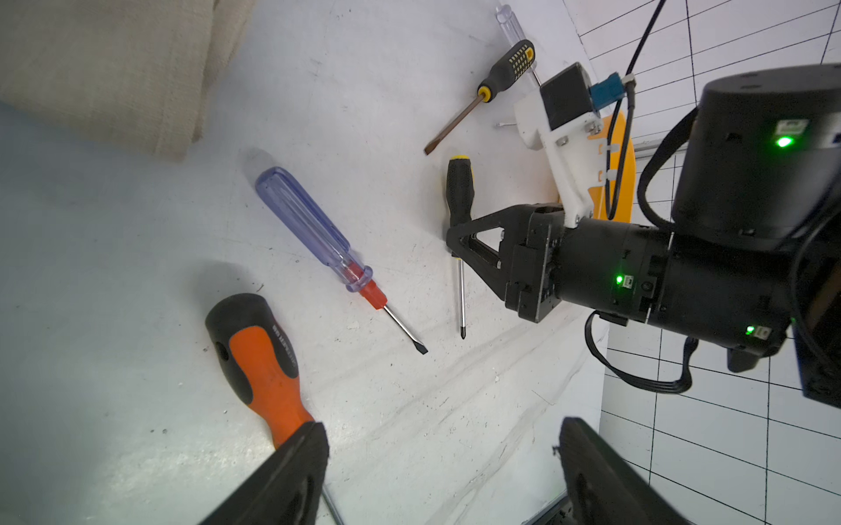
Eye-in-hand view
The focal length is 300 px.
By the rule that equal-sized things look smaller with distance, which of two equal-sized objects at these positions would seem largest, the short black-and-yellow screwdriver @ x=509, y=68 or the orange-black screwdriver @ x=258, y=362?
Answer: The orange-black screwdriver
Which of the two gets the smaller horizontal pixel coordinate, the short black-and-yellow screwdriver @ x=509, y=68 or the orange-black screwdriver @ x=258, y=362?
Answer: The orange-black screwdriver
Suppose the arm on whichever side of the frame is closer handles the orange-black screwdriver @ x=258, y=362. Is that the left-side arm?
Answer: Yes
Viewed upside down, would the orange-black screwdriver @ x=258, y=362 look lower in the photo than the short black-and-yellow screwdriver @ x=509, y=68?
Answer: No
